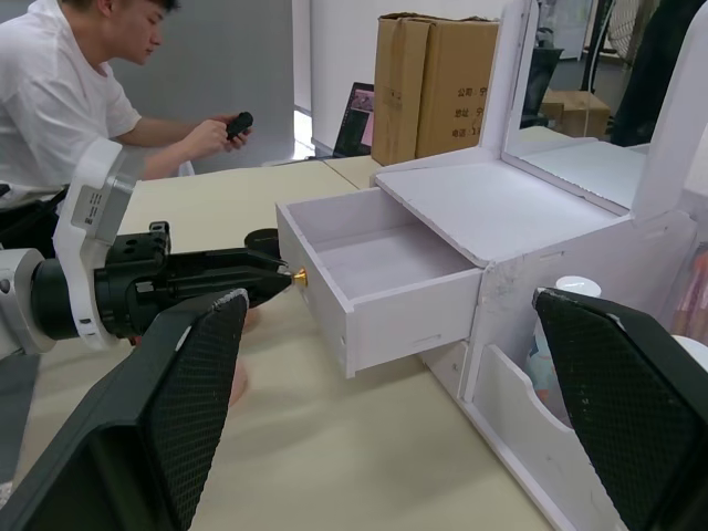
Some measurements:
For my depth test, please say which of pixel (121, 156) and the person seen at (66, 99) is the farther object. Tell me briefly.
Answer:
The person seen at (66, 99) is further.
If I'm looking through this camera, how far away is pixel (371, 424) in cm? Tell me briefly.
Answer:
Somewhere near 28.9 cm.
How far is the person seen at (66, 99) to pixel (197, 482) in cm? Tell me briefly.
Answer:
It's about 102.0 cm.
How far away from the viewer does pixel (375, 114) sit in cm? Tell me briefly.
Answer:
Approximately 75.5 cm.
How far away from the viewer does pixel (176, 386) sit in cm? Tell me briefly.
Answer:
6.6 cm.
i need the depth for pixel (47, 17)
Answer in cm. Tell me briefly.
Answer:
It's roughly 85.4 cm from the lens.
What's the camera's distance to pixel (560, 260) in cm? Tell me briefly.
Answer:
25.7 cm from the camera.
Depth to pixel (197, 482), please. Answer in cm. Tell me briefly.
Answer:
That's 7.2 cm.
